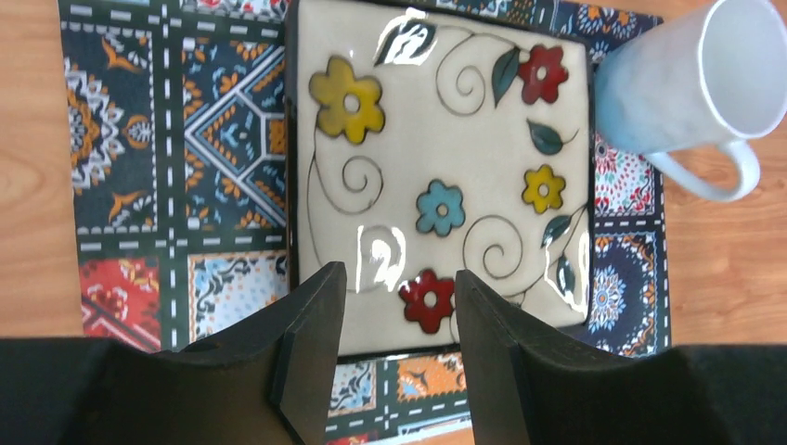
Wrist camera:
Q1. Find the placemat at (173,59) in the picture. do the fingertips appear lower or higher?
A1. In the picture, the fingertips appear lower than the placemat at (173,59).

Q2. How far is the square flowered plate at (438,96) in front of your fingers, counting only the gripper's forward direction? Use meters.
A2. Estimated 0.145 m.

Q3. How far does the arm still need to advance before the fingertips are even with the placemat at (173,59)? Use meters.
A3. 0.119 m in the pointing direction.

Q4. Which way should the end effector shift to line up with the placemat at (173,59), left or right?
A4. I'd say left.

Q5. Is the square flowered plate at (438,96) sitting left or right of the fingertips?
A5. right

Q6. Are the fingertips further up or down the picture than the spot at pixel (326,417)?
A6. In the picture, the fingertips appear further up.

